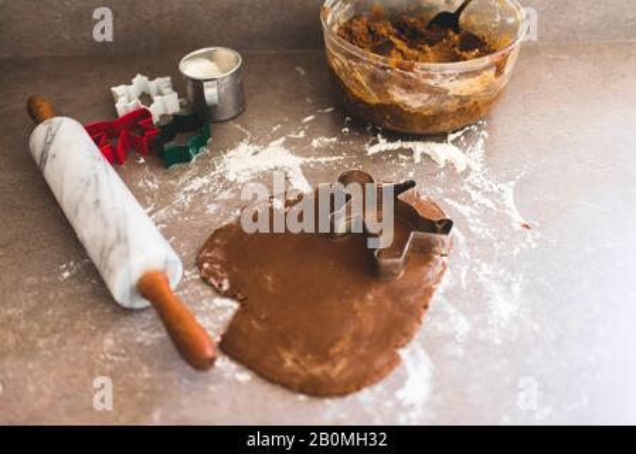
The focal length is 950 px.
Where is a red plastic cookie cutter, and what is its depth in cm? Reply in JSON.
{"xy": [125, 135], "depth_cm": 122.4}
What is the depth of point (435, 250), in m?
1.100
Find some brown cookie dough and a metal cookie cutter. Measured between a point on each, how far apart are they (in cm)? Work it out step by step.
Brown cookie dough: pixel (318, 304), depth ≈ 104.5 cm
Metal cookie cutter: pixel (404, 210), depth ≈ 112.8 cm
Gap in the image plane ≈ 14.6 cm
Depth gap = 112.8 − 104.5 = 8.3 cm
Straight-line distance = √(gap in the image plane² + depth gap²) = √(14.6² + 8.3²) = 16.8 cm
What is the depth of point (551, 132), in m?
1.269
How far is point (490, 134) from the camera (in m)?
1.266
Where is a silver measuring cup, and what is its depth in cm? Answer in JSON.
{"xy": [214, 82], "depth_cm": 123.8}
